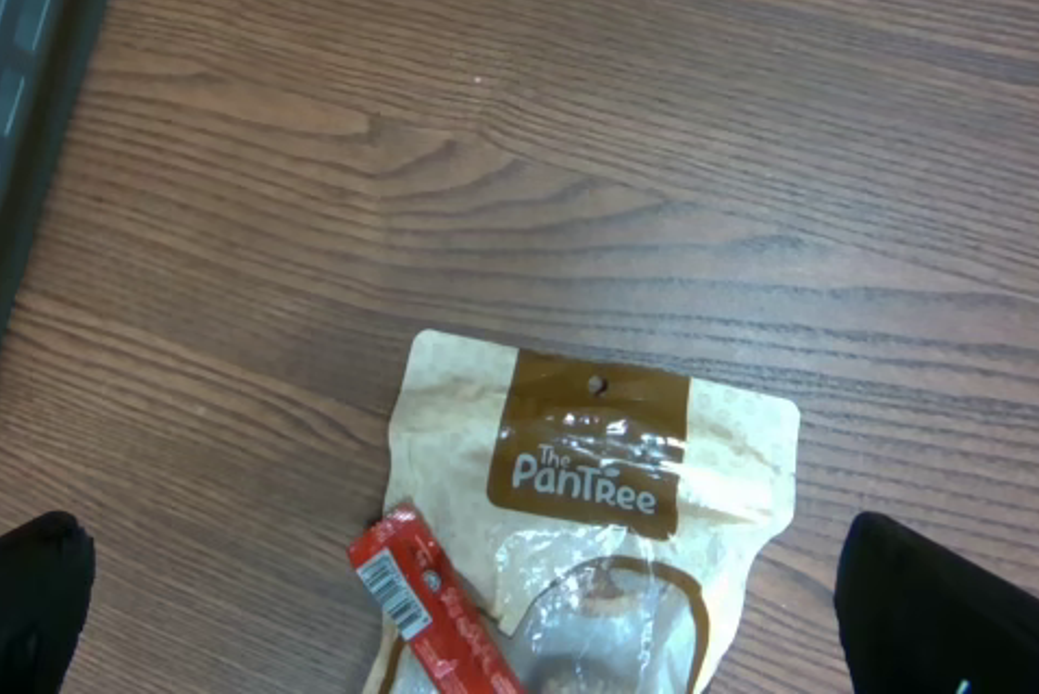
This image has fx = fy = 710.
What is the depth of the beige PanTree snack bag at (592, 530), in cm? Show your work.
Physical span ≈ 14.6 cm
Opposite edges: (387, 495), (753, 558)
Span in pixels = sqrt((753 - 387)^2 + (558 - 495)^2) = 371 px
Depth = focal length * physical span / span in pixels = 710 * 14.6 / 371 = 27.9 cm
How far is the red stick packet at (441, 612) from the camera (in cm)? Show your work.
Physical span ≈ 2.9 cm
Opposite edges: (403, 637), (467, 596)
Span in pixels = sqrt((467 - 403)^2 + (637 - 596)^2) = 76 px
Depth = focal length * physical span / span in pixels = 710 * 2.9 / 76 = 27.1 cm
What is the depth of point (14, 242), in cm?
31.6
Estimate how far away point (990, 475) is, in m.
0.264
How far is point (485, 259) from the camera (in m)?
0.301
